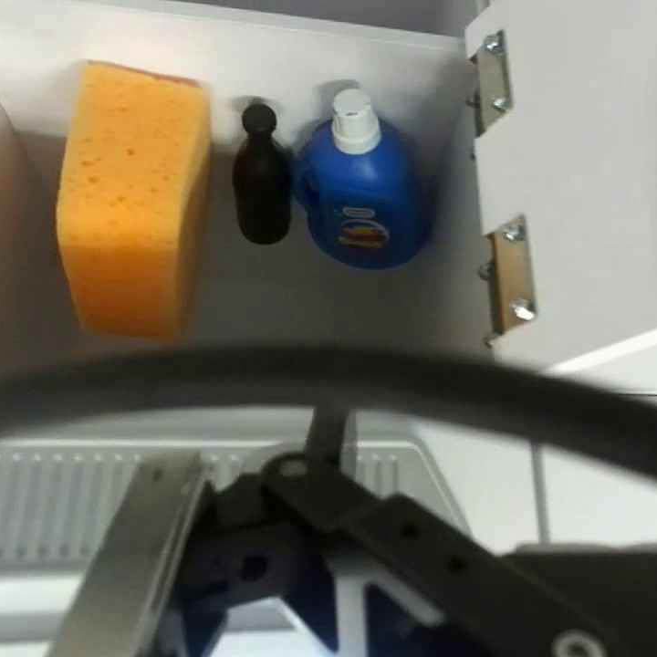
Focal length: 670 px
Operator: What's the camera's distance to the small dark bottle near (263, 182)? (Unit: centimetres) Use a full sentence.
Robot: The distance between the lens and the small dark bottle near (263, 182) is 37.3 centimetres.
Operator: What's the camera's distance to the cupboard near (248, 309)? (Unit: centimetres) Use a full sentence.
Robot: The distance between the lens and the cupboard near (248, 309) is 42.2 centimetres.
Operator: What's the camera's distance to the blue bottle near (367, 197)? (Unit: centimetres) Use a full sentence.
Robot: The distance between the lens and the blue bottle near (367, 197) is 36.2 centimetres.
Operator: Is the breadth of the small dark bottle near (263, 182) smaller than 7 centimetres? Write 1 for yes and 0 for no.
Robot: 1
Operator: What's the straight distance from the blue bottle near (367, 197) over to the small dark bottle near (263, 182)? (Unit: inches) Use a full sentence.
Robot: The direct distance between the blue bottle near (367, 197) and the small dark bottle near (263, 182) works out to 2.4 inches.
